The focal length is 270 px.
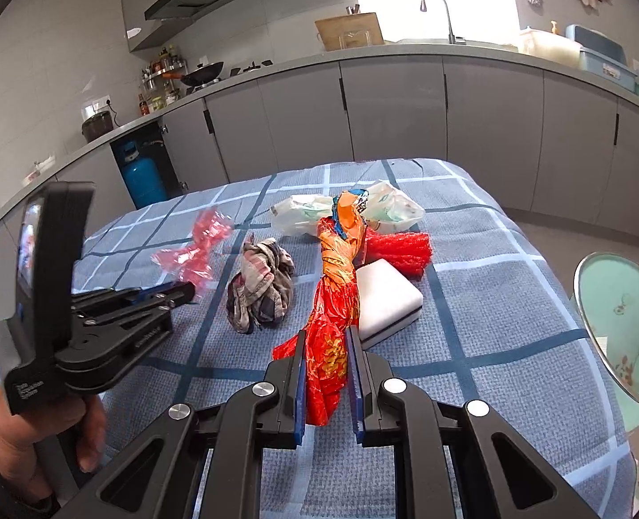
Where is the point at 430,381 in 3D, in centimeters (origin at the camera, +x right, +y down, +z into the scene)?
(7.2, 8.0, 15.6)

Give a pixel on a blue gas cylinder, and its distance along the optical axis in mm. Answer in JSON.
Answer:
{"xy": [143, 176], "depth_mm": 1503}

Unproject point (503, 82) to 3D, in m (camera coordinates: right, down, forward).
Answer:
(0.694, -0.683, 0.704)

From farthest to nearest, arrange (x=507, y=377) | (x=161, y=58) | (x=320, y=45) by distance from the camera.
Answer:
1. (x=161, y=58)
2. (x=320, y=45)
3. (x=507, y=377)

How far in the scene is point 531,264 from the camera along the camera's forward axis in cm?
20.7

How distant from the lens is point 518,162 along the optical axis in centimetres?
87.4

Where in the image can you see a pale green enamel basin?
(630, 327)

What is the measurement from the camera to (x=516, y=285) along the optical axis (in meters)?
0.195

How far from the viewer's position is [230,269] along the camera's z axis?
0.293 meters

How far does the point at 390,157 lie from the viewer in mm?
1127

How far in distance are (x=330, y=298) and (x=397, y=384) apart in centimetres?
6.0

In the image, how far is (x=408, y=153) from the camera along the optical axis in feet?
3.557

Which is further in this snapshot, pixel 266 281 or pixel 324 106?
pixel 324 106

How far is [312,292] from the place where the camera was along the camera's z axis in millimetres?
244

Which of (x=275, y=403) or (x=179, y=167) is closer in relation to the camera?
(x=275, y=403)

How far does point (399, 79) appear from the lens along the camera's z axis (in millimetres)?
888

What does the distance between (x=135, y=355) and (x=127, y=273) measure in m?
0.300

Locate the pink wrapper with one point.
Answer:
(198, 254)

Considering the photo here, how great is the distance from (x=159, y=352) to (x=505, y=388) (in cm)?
27.8
